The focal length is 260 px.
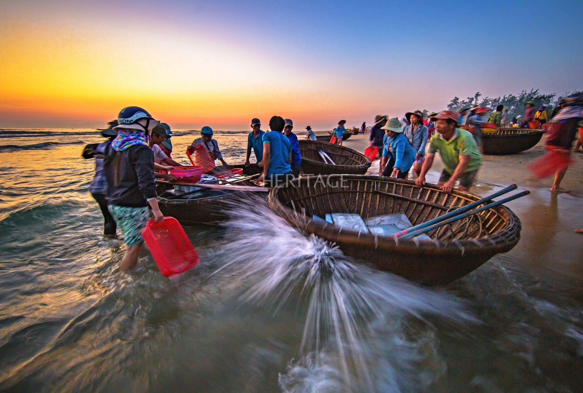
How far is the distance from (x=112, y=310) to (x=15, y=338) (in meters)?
0.74

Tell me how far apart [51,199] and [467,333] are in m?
9.11

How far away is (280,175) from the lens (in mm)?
4426

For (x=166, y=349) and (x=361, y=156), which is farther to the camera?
(x=361, y=156)

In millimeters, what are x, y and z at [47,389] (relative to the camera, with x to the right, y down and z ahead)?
(-1820, 1440, 1899)

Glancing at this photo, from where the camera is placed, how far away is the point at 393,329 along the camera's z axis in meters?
2.28

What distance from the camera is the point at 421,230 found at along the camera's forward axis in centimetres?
241

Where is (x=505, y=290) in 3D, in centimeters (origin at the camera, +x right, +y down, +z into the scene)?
(220, 97, 262)

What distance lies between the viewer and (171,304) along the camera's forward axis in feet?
9.02

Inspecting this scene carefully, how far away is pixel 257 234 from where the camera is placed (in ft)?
13.5

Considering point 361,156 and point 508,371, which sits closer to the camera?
point 508,371

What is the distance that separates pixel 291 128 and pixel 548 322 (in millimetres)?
5689

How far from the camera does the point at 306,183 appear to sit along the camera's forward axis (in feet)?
12.0

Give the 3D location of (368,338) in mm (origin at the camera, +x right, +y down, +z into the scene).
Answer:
(671, 1239, 2221)

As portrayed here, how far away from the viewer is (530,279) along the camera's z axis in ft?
9.03

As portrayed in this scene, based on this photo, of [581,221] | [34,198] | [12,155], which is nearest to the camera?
[581,221]

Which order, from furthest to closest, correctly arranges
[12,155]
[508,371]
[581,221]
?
[12,155] → [581,221] → [508,371]

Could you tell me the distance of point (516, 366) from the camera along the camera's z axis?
6.23ft

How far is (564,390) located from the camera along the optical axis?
1.71 metres

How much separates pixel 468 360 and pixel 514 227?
1091 mm

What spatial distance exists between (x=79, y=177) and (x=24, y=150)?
14.4 metres

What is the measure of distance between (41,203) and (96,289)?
512cm
